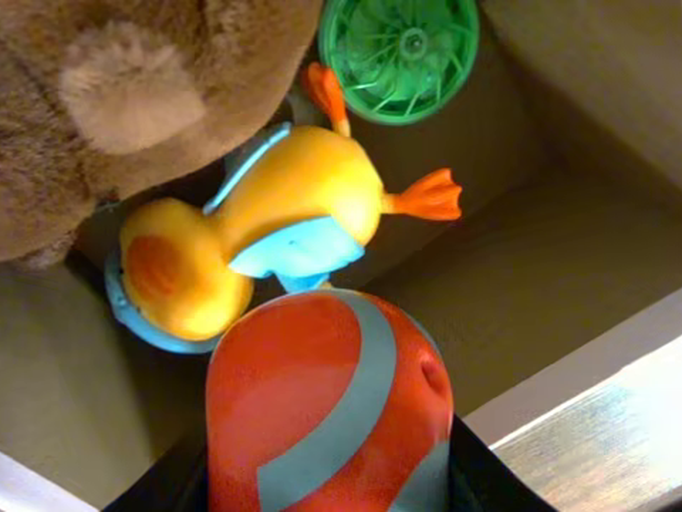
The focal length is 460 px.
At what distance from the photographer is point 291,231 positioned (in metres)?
0.144

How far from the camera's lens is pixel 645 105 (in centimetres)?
11.5

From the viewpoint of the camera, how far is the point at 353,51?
14.4 centimetres

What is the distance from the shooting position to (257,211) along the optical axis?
0.146 meters

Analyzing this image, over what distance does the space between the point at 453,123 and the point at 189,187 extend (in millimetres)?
105

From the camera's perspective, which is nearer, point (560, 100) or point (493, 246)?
point (560, 100)

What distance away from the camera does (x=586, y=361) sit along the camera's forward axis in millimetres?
121

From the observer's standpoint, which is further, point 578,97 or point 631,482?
point 631,482

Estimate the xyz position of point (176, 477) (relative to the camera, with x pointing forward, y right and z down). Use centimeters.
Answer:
(6.2, -2.2, 3.0)

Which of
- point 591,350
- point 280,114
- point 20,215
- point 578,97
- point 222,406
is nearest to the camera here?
point 222,406

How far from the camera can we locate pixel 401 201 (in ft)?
0.496

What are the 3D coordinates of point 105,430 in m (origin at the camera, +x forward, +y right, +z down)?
(0.147, -0.076, 0.056)

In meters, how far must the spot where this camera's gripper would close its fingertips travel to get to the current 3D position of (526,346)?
0.069

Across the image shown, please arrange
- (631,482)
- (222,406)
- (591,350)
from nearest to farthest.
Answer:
(222,406)
(591,350)
(631,482)

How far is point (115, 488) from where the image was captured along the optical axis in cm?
13.8

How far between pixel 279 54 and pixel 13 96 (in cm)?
5.1

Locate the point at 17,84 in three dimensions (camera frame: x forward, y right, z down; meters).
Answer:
(0.081, -0.058, -0.031)

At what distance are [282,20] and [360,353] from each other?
0.070 m

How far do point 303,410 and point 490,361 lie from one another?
0.089 meters

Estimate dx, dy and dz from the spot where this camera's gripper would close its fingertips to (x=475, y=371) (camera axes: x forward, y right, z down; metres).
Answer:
(0.045, 0.043, 0.001)

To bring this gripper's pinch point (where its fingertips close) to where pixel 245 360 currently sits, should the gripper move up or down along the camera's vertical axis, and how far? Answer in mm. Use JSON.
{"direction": "up", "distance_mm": 18}

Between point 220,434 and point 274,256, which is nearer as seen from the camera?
point 220,434

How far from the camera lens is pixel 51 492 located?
120mm

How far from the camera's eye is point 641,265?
130mm

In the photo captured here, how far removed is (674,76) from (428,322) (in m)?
0.103

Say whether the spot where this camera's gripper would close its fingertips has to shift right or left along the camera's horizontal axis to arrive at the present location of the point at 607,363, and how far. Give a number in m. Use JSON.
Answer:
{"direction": "right", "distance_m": 0.070}

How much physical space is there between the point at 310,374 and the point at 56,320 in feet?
0.413
